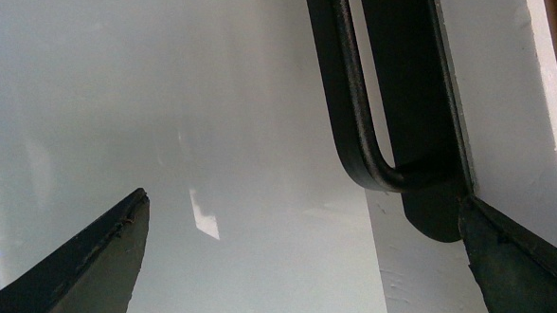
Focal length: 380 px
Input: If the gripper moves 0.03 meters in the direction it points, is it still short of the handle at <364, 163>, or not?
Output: no
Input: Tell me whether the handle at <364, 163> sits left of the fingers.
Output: no
